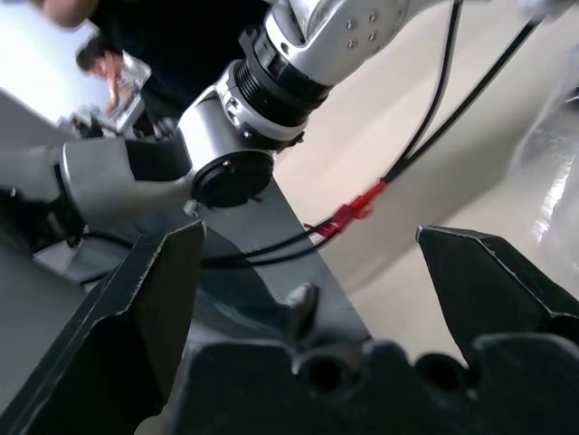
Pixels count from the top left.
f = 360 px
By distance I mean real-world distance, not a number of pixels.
<question>distance between point (134, 415) and point (169, 249)?</question>
<answer>3.2 cm</answer>
<question>Depth of point (169, 249) from the viewer?</question>
<answer>7.7 cm</answer>
<question>How far off is point (298, 28) from point (502, 194)?</question>
<answer>17.4 cm</answer>
<question>How far back from the lens is point (134, 415)?</question>
<answer>6.5 cm</answer>
<question>Along the viewing direction, how far away is point (573, 199)?</question>
<answer>21.1 cm</answer>
<question>How far away does point (502, 194) sit from the point where this was shot?</question>
<answer>24.3 cm</answer>
